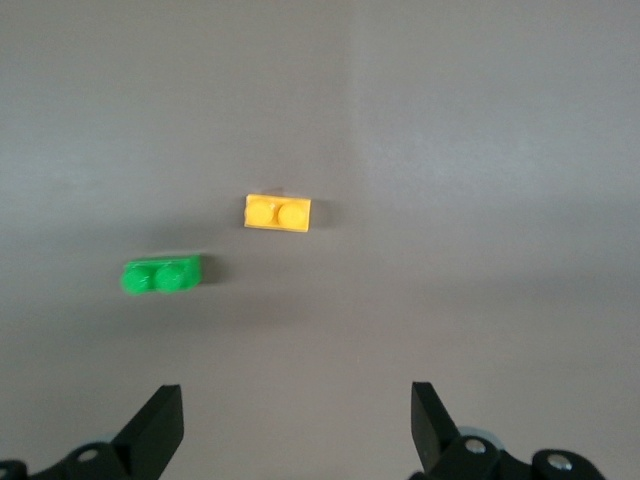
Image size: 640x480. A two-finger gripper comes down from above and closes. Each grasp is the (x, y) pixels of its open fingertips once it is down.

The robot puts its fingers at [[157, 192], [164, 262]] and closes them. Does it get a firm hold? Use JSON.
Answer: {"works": false, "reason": "finger_hits_object"}

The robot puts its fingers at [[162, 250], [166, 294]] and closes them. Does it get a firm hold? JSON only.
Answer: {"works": true}

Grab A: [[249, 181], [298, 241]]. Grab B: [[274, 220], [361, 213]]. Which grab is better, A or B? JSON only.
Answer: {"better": "A", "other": "finger_hits_object"}

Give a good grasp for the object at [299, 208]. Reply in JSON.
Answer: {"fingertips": [[277, 237], [281, 186]]}

